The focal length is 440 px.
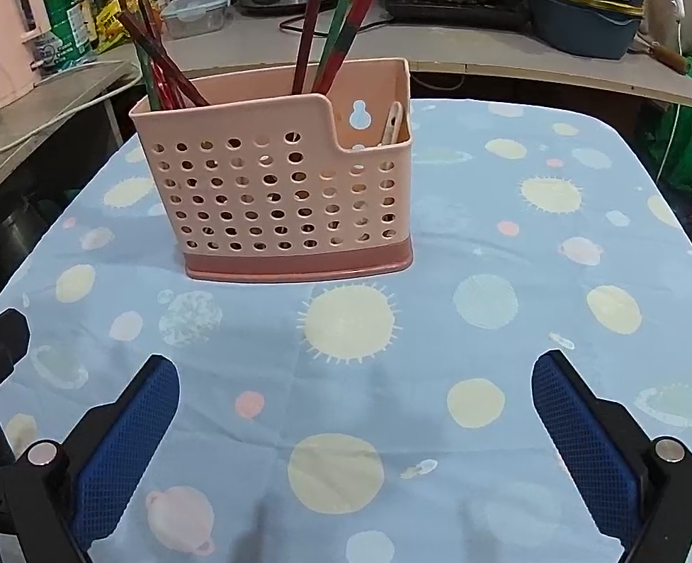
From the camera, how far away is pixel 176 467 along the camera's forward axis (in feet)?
0.783

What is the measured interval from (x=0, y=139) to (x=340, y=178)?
0.547 meters

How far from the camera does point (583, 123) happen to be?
0.497 m

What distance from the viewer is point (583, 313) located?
0.289 m

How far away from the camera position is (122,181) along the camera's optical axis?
0.469 m

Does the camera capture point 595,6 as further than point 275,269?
Yes

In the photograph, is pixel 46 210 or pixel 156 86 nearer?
pixel 156 86

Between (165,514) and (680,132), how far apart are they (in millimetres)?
1008

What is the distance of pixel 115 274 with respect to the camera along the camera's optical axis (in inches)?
14.10

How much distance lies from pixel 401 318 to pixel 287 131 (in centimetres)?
14.7

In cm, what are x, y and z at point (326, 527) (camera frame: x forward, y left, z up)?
(21.1, 1.1, -13.4)

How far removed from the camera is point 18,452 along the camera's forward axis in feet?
0.777

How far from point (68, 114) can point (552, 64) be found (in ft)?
2.377

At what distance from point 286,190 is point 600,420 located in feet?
0.794

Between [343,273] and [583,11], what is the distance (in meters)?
0.613

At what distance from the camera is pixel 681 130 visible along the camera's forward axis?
2.186 feet

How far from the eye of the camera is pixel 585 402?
0.081m

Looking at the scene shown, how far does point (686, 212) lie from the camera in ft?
2.499

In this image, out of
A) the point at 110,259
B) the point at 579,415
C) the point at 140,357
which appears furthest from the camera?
the point at 110,259

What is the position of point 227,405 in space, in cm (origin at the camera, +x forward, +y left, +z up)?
(26.8, 7.6, -8.0)

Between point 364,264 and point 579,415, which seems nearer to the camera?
point 579,415

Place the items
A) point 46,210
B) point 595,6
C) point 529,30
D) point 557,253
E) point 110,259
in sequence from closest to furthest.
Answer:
point 557,253
point 110,259
point 595,6
point 46,210
point 529,30

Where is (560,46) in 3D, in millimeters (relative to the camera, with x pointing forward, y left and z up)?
(626, -381, 406)
